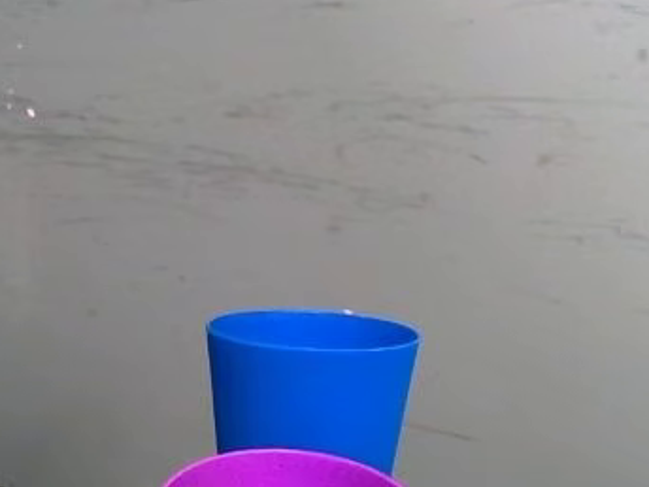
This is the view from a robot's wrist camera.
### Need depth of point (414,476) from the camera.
Estimated at 630 mm.

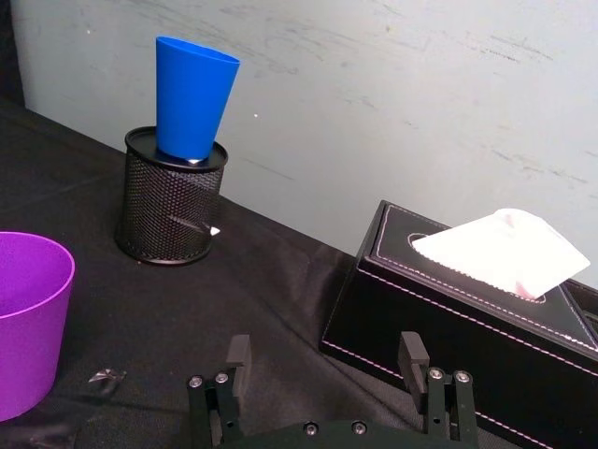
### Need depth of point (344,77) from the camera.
Estimated at 615 mm.

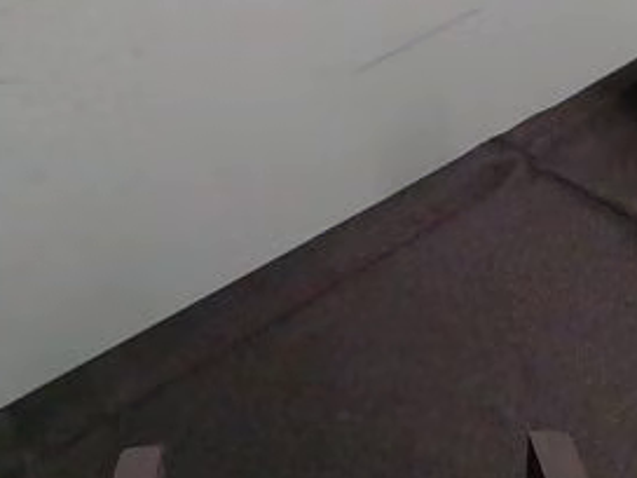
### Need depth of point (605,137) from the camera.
Estimated at 430 mm.

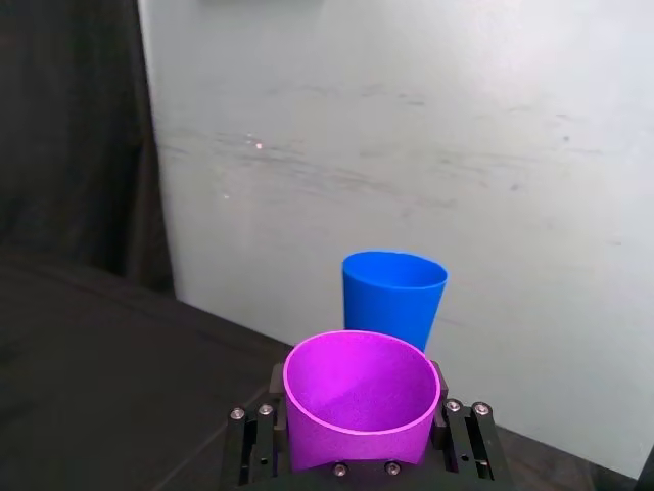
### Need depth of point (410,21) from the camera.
Estimated at 563 mm.

